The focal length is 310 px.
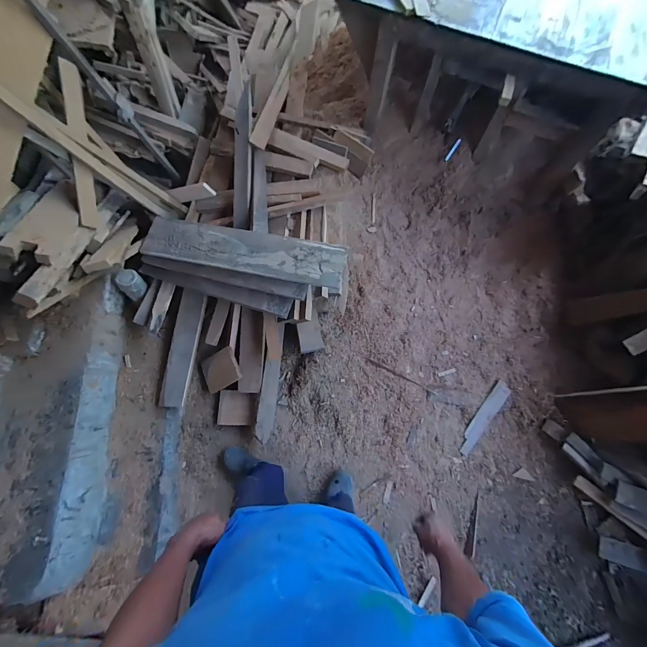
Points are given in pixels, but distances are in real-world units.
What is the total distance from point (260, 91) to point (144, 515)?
208.8cm

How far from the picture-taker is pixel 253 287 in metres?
1.318

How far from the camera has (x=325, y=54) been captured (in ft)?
5.697

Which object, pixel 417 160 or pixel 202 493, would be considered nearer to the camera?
pixel 202 493

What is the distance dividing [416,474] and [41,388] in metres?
1.647

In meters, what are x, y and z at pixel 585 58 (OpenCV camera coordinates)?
(0.917, -0.926, 1.118)

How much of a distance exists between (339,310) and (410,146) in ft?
2.944

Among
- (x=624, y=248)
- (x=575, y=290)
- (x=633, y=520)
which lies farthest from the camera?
(x=575, y=290)

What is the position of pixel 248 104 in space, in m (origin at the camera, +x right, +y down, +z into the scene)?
(-0.339, -0.991, 1.428)

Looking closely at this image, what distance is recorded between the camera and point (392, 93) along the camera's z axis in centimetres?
143.8

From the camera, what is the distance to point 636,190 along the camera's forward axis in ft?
4.101

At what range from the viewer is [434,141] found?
1524 mm

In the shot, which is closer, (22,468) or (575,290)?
(22,468)

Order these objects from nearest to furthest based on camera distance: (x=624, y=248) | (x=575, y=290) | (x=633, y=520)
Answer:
(x=633, y=520) < (x=624, y=248) < (x=575, y=290)

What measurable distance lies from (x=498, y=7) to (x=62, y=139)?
170.8cm

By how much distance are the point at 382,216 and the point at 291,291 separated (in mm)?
730

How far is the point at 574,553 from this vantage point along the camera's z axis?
3.991 ft

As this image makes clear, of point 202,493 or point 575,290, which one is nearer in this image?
point 202,493

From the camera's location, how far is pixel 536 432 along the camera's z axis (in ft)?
4.440

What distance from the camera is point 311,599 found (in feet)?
0.901

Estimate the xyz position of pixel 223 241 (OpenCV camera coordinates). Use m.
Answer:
(-0.433, -0.351, 1.349)

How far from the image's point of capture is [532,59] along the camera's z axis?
3.804 ft

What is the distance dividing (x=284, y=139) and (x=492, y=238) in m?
1.182
